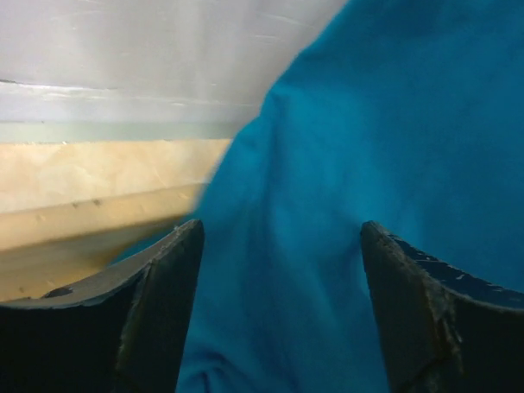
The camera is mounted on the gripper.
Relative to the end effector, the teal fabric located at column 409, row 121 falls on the right.
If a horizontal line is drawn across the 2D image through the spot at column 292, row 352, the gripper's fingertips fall above it.
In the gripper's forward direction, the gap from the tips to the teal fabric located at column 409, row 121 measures 4 centimetres.
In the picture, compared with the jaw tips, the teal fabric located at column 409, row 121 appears higher.
